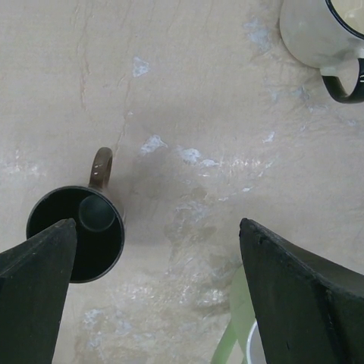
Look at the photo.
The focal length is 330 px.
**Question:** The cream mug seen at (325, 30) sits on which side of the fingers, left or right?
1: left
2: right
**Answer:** 2

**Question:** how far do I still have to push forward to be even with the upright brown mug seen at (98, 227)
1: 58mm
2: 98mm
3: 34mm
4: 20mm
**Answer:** 2

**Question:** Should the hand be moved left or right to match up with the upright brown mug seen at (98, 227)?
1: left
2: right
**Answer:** 1

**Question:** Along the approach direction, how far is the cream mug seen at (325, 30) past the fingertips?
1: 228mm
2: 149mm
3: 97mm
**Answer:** 2

